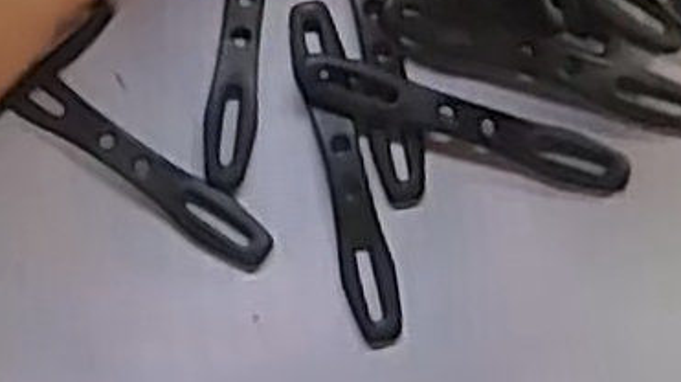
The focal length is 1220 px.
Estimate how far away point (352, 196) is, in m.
0.243
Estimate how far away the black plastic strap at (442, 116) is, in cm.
24.6
